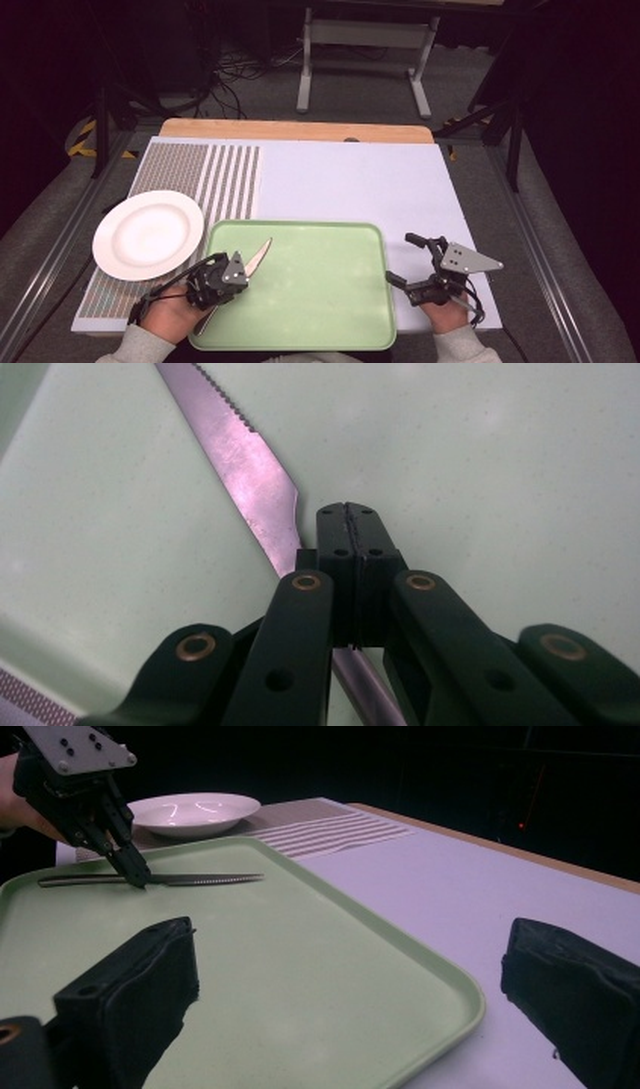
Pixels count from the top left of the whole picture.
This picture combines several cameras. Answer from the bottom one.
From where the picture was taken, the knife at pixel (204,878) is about 34 cm away.
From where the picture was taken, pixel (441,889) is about 34 cm away.
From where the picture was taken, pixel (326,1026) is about 18 cm away.
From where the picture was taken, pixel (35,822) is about 31 cm away.
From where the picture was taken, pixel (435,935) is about 27 cm away.
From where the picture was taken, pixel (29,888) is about 33 cm away.
